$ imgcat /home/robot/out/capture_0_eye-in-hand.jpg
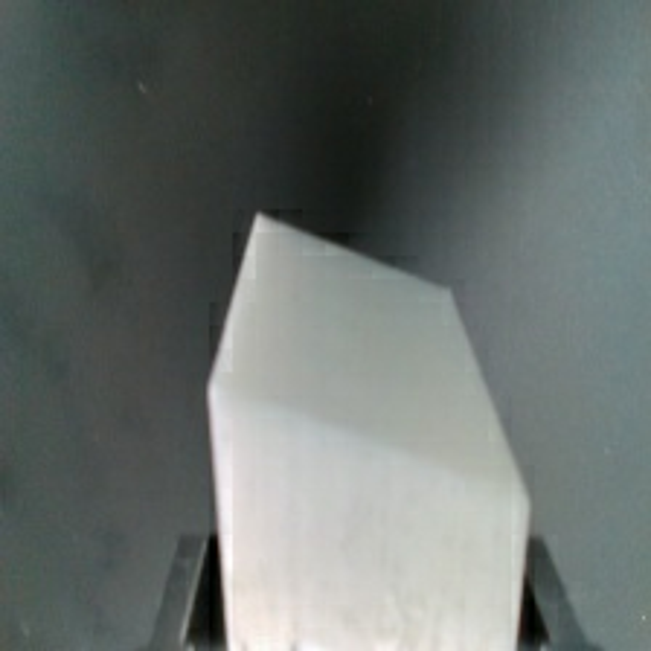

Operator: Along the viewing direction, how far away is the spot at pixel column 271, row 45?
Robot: I'd say 11.6 cm.
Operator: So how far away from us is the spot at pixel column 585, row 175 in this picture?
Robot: Maybe 12.1 cm.
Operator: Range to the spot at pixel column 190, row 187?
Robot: It's roughly 12.4 cm from the lens.
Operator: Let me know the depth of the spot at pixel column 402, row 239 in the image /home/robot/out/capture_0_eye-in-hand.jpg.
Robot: 12.6 cm.
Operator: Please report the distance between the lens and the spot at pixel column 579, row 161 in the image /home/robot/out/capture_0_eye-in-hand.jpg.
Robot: I'd estimate 12.0 cm.
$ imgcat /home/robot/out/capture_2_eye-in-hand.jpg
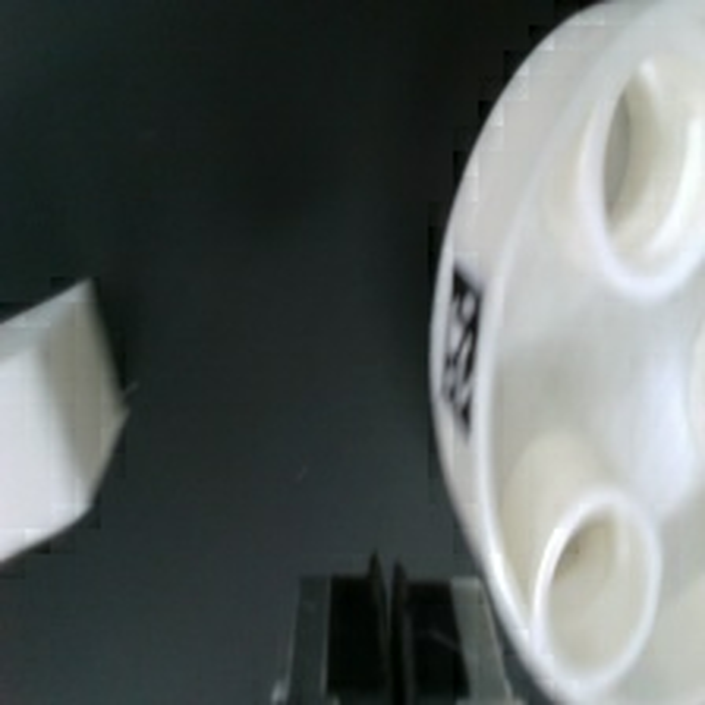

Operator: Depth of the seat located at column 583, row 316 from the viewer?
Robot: Maybe 14.3 cm.
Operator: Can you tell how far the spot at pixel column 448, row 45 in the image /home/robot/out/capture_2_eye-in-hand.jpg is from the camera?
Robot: Roughly 12.9 cm.
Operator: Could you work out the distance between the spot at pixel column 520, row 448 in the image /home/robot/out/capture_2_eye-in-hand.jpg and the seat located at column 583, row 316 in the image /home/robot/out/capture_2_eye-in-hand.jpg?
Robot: 2.8 cm
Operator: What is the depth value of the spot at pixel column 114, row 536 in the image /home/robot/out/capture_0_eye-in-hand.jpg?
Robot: Maybe 15.1 cm.
